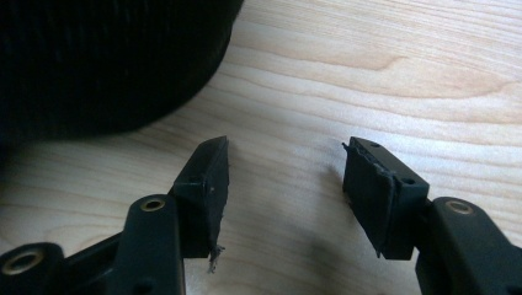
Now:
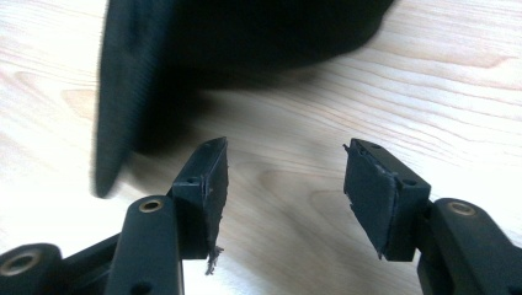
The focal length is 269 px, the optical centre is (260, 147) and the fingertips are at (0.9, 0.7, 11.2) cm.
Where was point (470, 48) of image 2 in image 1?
[360, 46]
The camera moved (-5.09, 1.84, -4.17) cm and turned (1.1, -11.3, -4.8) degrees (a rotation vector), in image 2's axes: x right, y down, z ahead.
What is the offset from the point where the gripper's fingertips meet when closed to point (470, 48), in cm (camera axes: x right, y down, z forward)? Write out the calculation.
In image 1: (360, 46)
Lens distortion: small
Corrected for the turn = (360, 46) rotated by (-1.1, 11.3, 4.8) degrees = (434, 54)
Disparity in x = 434 - 470 = -36 px
Pixels from centre = 434 - 260 = 174 px
Depth = (focal length * move right - pixels from centre * move ahead) / disparity = (269 * (-5.09) - 174 * (-4.17)) / (-36) = (-1369.21 - (-725.58)) / (-36) = -643.63 / (-36) = 17.9 cm
Right of the camera: about 14.2 cm
Down from the camera: about -6.7 cm
From the fingertips = (right, down, depth) - fingertips = (14.2, -6.7, 17.9) - (0.9, 0.7, 11.2) = (13.3, -7.4, 6.7) cm
Between the fingers? no
